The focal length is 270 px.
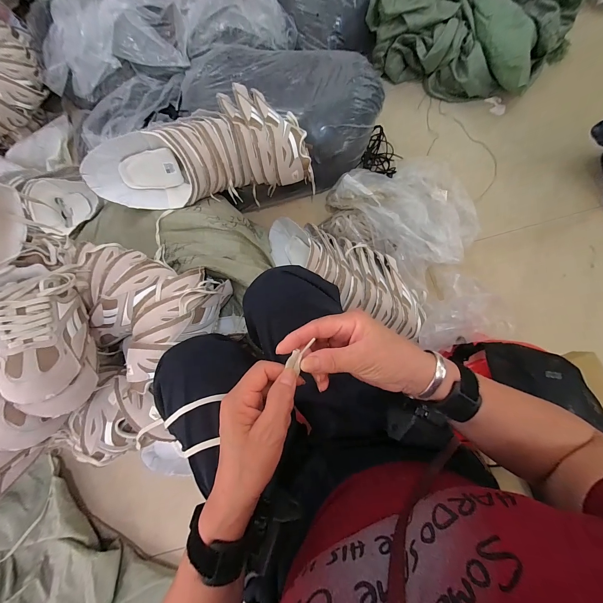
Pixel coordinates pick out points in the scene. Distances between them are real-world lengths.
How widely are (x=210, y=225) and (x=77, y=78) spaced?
0.636 m

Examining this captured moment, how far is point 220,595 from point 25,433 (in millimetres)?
401

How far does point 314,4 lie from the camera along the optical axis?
0.808m

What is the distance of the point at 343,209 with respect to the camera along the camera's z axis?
2.601ft

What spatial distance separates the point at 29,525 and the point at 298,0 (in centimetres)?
160.8

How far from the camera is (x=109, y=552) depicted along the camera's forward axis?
65.8cm

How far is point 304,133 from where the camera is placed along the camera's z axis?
63.6 centimetres

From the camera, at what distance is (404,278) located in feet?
2.483

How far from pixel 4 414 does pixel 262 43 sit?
107.5 cm

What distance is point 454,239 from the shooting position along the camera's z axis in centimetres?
74.7

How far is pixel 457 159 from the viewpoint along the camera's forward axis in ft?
2.834

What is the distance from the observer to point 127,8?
0.797 metres

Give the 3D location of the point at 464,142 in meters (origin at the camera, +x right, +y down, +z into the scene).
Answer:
(0.519, -0.508, 0.872)

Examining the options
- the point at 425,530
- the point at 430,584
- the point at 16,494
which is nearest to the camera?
the point at 430,584

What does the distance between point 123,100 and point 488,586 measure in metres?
1.226

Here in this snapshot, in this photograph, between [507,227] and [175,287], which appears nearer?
[175,287]

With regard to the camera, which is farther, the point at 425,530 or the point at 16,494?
the point at 16,494

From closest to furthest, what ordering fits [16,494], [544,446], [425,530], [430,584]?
[430,584] < [425,530] < [544,446] < [16,494]

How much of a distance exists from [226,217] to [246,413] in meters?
0.531

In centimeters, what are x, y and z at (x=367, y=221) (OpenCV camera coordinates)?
(18.4, -22.3, 76.5)

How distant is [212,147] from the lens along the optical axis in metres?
0.622

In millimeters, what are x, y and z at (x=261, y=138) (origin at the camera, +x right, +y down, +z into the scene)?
(-88, -359, 605)

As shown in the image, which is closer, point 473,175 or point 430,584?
point 430,584
